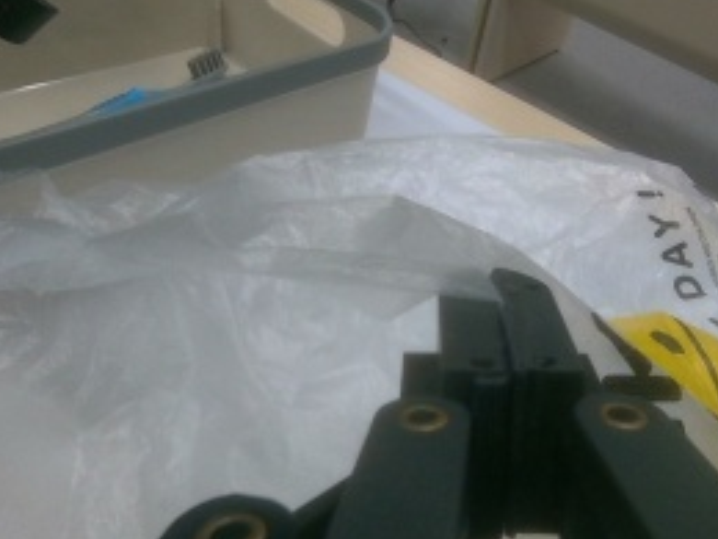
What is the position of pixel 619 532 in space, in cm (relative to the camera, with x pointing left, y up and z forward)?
(-2.5, -2.6, 5.5)

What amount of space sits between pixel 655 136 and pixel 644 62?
1.762 feet

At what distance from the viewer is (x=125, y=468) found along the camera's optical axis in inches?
9.36

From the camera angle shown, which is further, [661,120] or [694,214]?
[661,120]

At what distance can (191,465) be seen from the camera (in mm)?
238

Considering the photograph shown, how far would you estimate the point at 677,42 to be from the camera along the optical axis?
139.1 cm

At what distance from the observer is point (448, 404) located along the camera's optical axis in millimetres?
73

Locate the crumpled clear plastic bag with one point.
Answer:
(194,266)

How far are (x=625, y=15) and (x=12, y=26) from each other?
1527 millimetres

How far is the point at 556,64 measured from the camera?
6.782 feet

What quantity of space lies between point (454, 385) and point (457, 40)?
6.996ft

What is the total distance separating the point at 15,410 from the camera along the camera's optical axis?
0.253 meters

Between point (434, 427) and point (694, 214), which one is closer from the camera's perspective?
point (434, 427)

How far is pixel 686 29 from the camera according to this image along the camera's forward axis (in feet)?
4.471

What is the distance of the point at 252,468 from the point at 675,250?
204 mm

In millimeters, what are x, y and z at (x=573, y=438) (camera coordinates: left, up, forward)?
(-26, -20, 69)

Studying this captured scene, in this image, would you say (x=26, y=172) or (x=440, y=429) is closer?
(x=440, y=429)

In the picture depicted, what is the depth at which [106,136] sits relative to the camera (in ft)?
0.829
